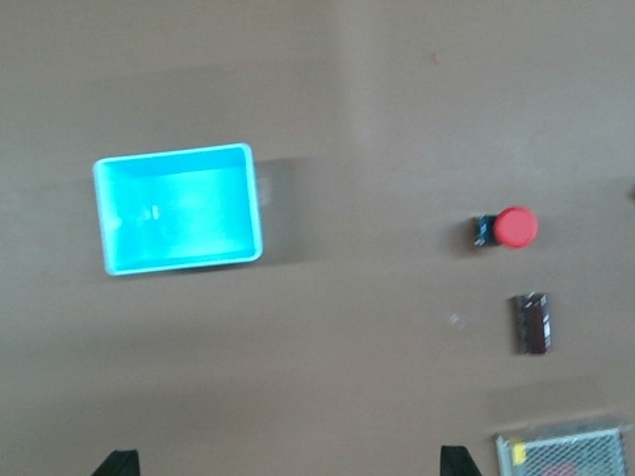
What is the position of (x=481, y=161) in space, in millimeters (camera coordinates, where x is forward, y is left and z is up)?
(540, -174, 81)

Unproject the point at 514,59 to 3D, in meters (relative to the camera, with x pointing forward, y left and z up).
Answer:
(0.540, -0.207, 0.186)

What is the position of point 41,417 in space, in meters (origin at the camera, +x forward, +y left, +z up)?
(0.544, 0.301, -0.195)

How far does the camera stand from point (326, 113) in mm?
543

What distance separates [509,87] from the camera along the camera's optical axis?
0.54 meters

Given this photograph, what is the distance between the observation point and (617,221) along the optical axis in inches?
21.14

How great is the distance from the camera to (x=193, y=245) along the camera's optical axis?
0.54 metres

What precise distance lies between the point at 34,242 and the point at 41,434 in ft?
0.69

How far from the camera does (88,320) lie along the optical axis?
54.5 centimetres

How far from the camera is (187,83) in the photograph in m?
0.55

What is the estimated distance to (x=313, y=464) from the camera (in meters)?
0.54

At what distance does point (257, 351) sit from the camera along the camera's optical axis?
542 millimetres

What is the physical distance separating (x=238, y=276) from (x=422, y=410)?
0.24 meters

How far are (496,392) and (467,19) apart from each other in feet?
1.30

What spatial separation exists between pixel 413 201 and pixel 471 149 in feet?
0.27

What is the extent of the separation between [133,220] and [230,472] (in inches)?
11.43

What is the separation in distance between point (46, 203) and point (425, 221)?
0.40 m

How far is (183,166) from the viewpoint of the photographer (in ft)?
1.70
